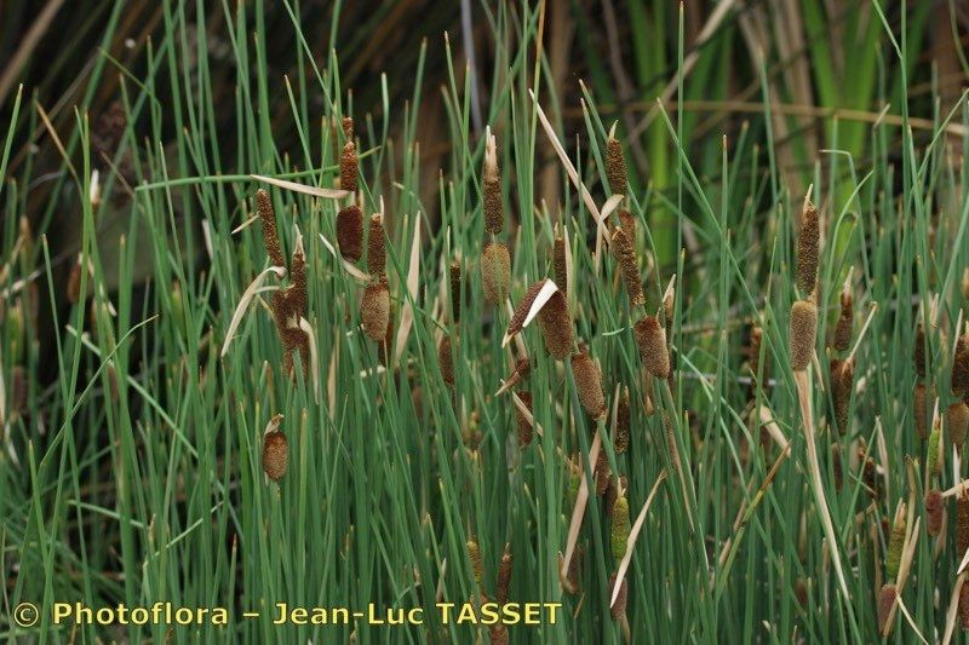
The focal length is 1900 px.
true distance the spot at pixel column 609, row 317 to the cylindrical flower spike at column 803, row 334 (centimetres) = 10.5
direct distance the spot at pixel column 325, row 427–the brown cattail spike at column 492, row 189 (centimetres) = 16.1
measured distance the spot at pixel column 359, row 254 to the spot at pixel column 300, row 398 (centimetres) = 8.2
